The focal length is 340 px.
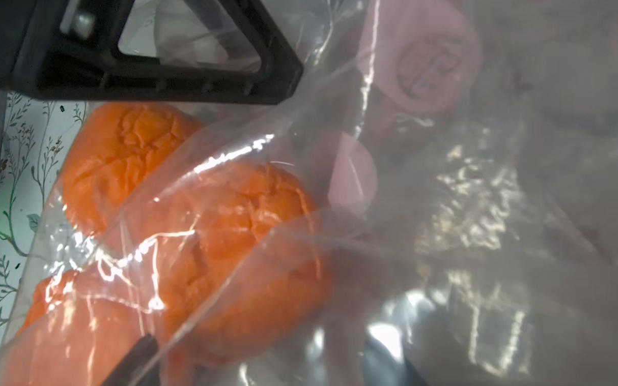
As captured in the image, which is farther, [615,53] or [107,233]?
[615,53]

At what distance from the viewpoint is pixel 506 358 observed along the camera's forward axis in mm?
120

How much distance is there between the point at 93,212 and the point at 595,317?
0.166 metres

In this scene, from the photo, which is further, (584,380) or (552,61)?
(552,61)

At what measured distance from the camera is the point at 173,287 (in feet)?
0.340

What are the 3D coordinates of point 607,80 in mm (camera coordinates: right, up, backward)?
(115, 42, -145)

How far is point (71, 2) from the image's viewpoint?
6.7 centimetres

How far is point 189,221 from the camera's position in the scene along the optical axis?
0.110 meters

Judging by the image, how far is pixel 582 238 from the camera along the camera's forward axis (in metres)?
0.129

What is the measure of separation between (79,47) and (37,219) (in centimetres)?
19.5

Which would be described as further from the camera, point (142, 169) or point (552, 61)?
point (552, 61)

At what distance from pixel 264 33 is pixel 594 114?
5.06 inches

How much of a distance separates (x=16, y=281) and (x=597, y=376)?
0.272 meters

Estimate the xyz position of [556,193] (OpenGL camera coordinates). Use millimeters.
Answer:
(88, 1, -135)

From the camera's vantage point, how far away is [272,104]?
0.127 m

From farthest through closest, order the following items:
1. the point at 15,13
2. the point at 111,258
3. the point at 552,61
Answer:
the point at 552,61, the point at 111,258, the point at 15,13

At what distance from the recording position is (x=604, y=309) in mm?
121

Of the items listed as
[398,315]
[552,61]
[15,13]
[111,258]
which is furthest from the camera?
[552,61]

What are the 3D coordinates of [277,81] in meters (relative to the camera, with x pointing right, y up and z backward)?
(-0.012, 0.038, -0.122)

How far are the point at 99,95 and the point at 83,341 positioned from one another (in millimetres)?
71

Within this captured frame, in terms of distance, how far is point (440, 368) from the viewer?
122 millimetres

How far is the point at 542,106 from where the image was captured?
0.480 feet
